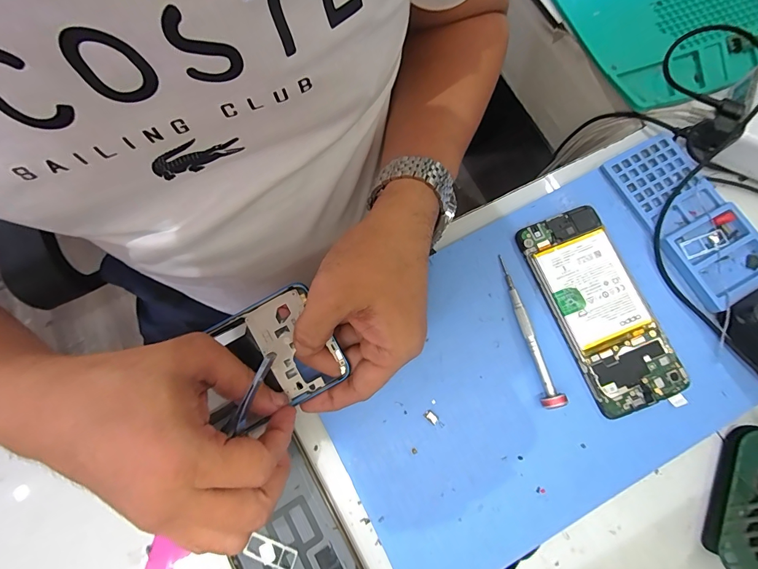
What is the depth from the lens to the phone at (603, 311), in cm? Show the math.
Edges: (555, 215), (650, 405)
Actual span parallel to the image plane: about 16.8 cm
Span in pixels = sqrt((650 - 555)^2 + (405 - 215)^2) = 212 px
Focal length: about 370 px
Distance = focal length * actual span / span in pixels = 370 * 16.8 / 212 = 29.3 cm
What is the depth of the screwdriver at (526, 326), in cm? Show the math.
Edges: (498, 257), (566, 405)
Actual span parallel to the image plane: about 12.6 cm
Span in pixels = sqrt((566 - 498)^2 + (405 - 257)^2) = 163 px
Distance = focal length * actual span / span in pixels = 370 * 12.6 / 163 = 28.6 cm
